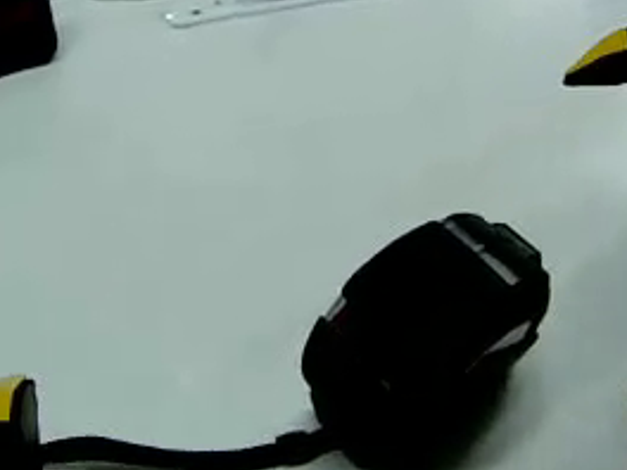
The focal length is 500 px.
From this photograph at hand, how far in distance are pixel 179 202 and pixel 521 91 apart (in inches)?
11.66

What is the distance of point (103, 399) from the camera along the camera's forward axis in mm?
189

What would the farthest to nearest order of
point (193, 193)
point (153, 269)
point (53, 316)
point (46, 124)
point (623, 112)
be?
point (623, 112) → point (46, 124) → point (193, 193) → point (153, 269) → point (53, 316)

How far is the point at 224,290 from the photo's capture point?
9.24 inches

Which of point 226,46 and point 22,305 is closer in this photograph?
point 22,305

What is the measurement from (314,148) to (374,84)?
3.95 inches

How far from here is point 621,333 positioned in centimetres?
21.9

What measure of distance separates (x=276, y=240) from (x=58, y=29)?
357 millimetres

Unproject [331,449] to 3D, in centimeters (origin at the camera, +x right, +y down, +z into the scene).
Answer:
(0.5, 8.3, 18.2)

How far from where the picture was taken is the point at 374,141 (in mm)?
326

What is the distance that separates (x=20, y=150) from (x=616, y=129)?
17.81 inches

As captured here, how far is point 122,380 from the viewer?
19.6 cm

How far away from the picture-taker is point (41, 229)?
0.25m

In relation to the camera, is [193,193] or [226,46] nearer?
[193,193]

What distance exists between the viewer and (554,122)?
1.178 ft

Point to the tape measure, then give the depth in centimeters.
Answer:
(423, 347), 13.9 centimeters

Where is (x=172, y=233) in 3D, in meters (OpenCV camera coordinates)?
(-0.073, 0.001, 0.257)

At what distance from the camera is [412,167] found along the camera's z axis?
309mm
